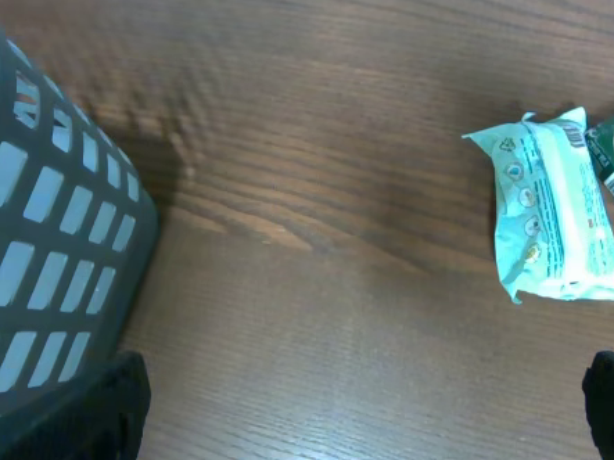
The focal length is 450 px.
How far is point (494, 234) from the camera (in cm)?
29.2
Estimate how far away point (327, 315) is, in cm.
28.7
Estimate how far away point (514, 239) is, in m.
0.26
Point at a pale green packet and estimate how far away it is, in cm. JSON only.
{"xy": [559, 262], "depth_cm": 24.8}
